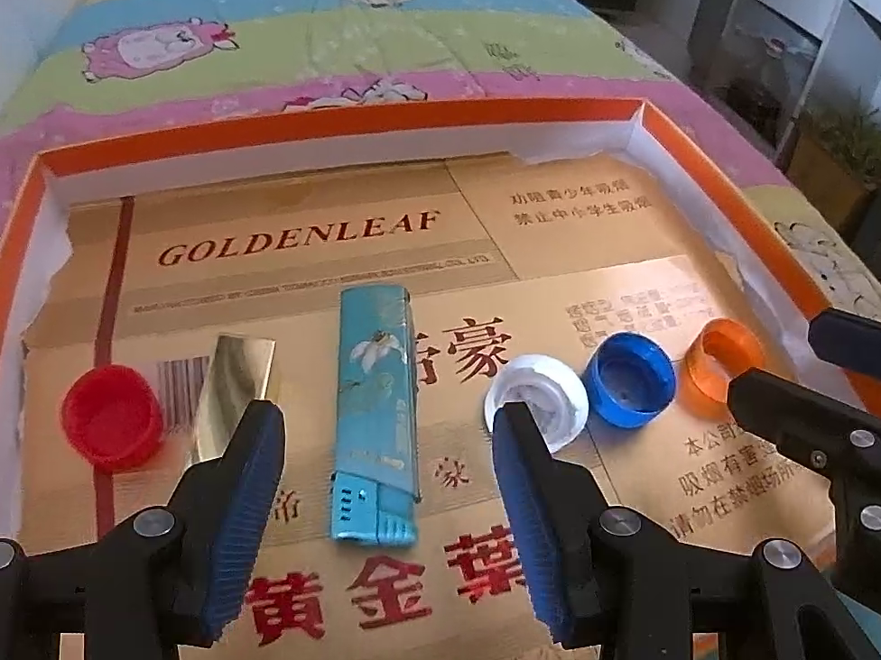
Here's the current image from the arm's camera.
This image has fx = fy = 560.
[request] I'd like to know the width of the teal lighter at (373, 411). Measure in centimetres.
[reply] ~2.3 cm.
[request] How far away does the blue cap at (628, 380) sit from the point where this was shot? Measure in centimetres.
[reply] ~17.0 cm.
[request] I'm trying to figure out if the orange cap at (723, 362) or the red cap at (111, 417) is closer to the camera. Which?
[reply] The red cap.
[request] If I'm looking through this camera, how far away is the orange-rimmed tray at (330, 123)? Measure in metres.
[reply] ~0.235 m.
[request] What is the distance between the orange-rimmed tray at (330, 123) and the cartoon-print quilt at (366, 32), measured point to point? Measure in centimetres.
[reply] ~18.0 cm.
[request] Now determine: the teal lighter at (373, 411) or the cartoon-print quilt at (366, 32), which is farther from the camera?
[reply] The cartoon-print quilt.
